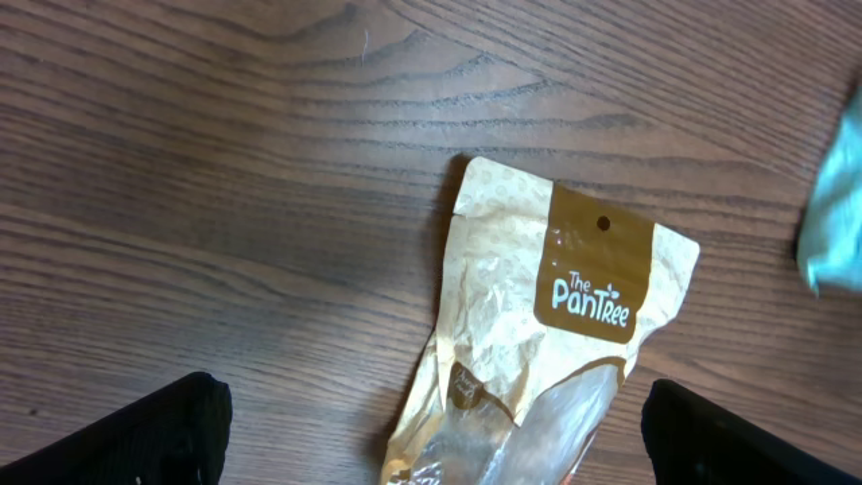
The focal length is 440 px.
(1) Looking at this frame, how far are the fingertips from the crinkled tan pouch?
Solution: about 126 millimeters
